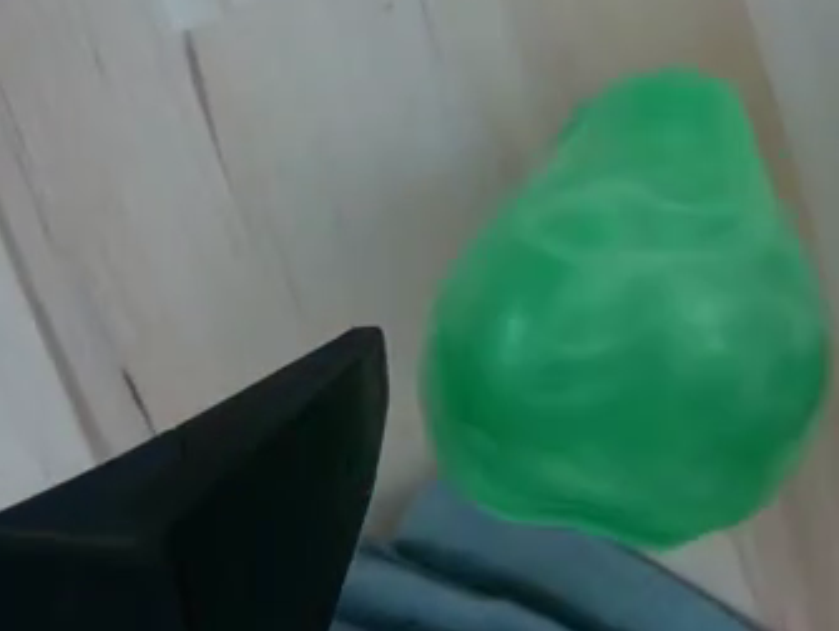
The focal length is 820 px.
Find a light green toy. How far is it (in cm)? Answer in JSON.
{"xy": [624, 373], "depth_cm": 8.7}
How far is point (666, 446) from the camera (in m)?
0.088
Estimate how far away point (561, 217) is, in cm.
9.3
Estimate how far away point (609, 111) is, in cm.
11.4
